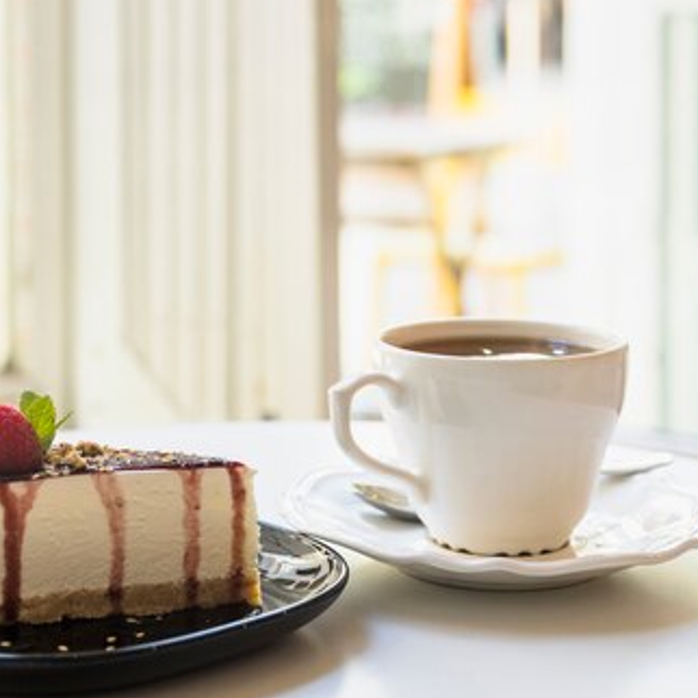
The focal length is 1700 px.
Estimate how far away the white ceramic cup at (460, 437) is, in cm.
69.9
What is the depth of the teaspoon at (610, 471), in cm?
82.0
